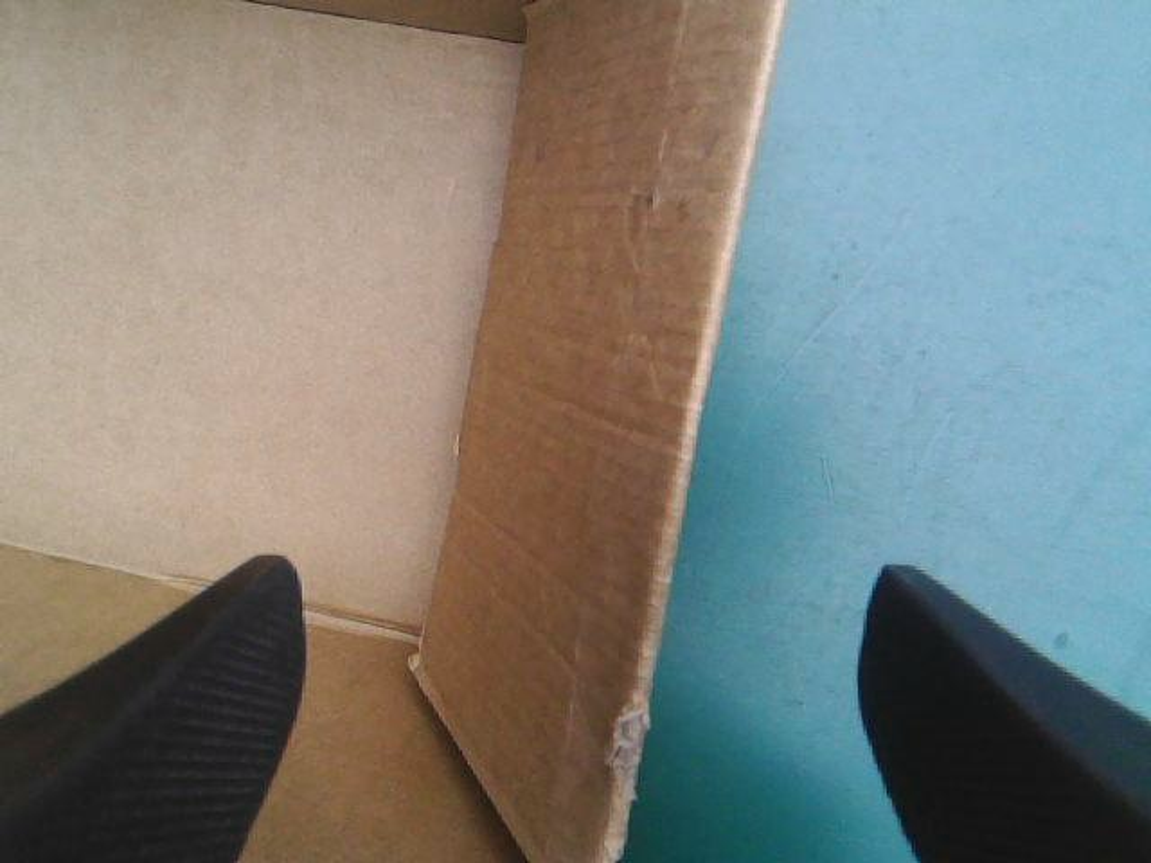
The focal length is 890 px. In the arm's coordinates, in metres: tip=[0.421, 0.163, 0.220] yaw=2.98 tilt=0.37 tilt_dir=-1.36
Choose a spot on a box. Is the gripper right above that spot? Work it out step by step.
Box: pixel (585, 414)
Going straight down, the gripper lands at: (604, 575)
Gap right in the image ≈ -0.006 m
Gap up in the image ≈ 0.026 m
Image right, in the arm's axes = (cos(yaw), sin(yaw)) = (cos(2.98), sin(2.98)) = (-0.987, 0.161)
Image up, in the arm's axes = (-sin(yaw), cos(yaw)) = (-0.161, -0.987)
Move = gap right × image right + gap up × image up = -0.006 × (-0.987, 0.161) + 0.026 × (-0.161, -0.987) = (0.002, -0.027) m
New position = tip + move = (0.421, 0.163) + (0.002, -0.027) = (0.423, 0.136) m
Length of the move = √(0.002² + (-0.027)²) = 0.027 m
Lined up (within 0.02 m)? 0.027 ≥ 0.02, so no
